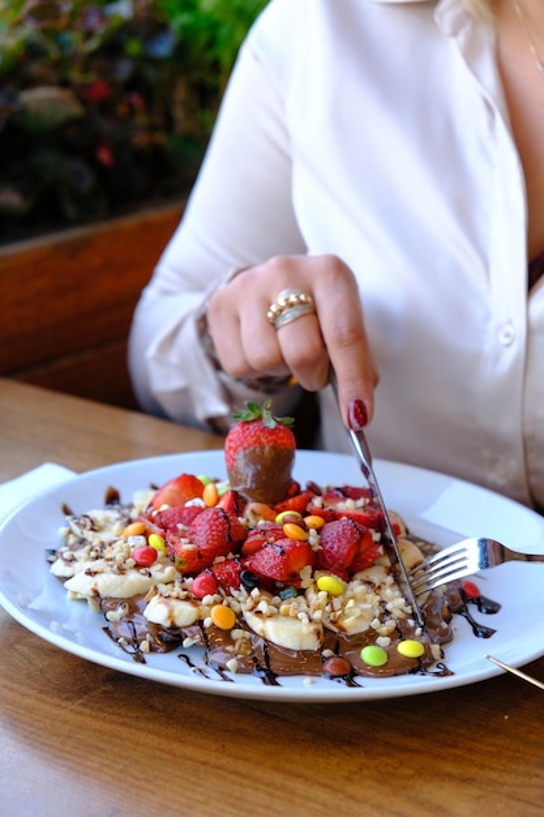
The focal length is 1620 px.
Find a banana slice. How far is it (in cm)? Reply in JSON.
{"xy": [118, 581], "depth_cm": 67.4}
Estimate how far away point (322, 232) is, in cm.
94.1
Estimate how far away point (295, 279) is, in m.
0.831
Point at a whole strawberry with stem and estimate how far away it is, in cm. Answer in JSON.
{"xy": [260, 453], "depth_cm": 72.4}
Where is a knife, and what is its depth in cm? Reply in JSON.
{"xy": [377, 495], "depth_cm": 72.9}
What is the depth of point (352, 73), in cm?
91.8
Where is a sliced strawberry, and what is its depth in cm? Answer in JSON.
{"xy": [205, 539], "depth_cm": 68.0}
